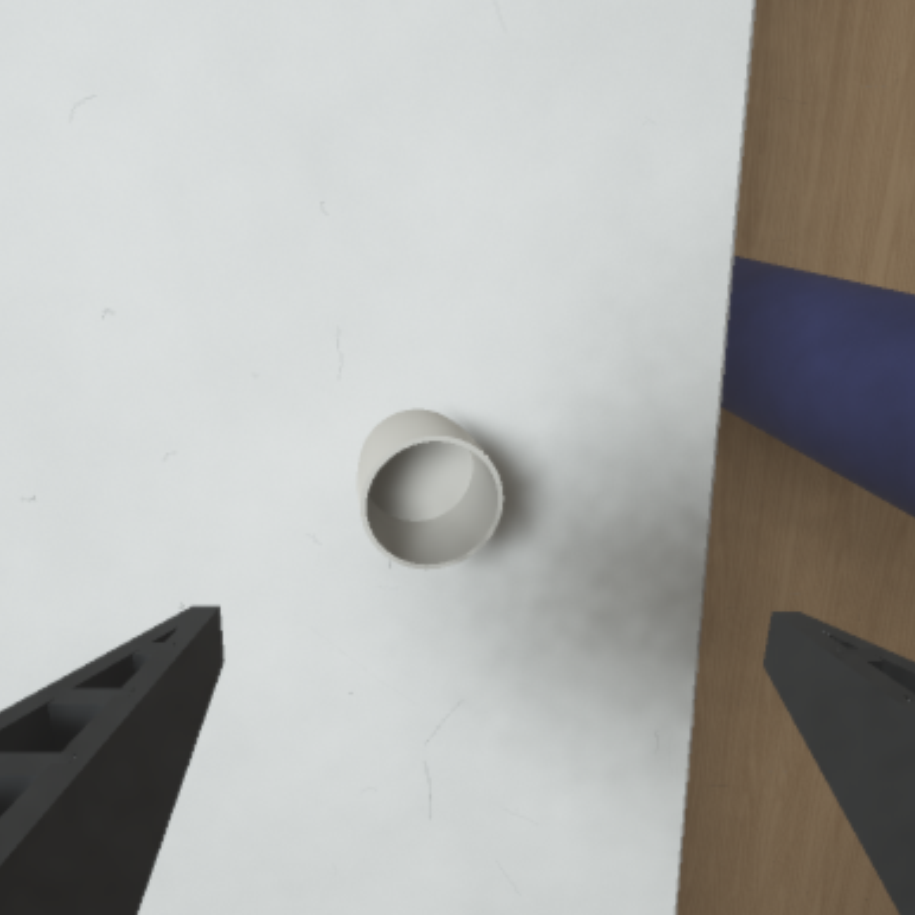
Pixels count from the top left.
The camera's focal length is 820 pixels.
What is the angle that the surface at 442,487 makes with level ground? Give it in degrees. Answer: 0
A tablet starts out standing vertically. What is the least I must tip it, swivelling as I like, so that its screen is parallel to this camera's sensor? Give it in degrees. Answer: 68
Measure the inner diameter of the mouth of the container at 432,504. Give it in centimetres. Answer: 3
